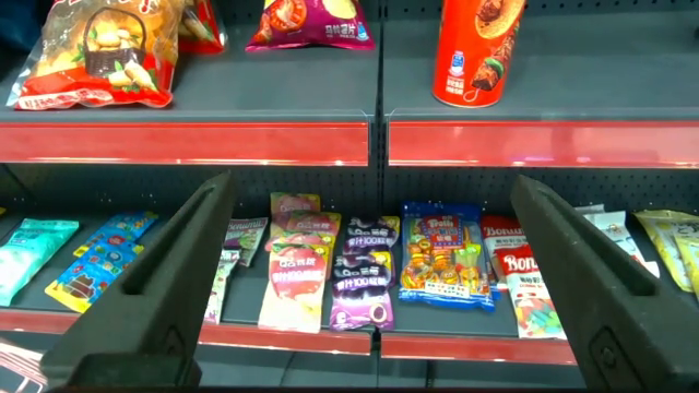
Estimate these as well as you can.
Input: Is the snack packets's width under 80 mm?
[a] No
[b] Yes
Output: a
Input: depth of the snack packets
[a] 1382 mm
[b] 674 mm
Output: b
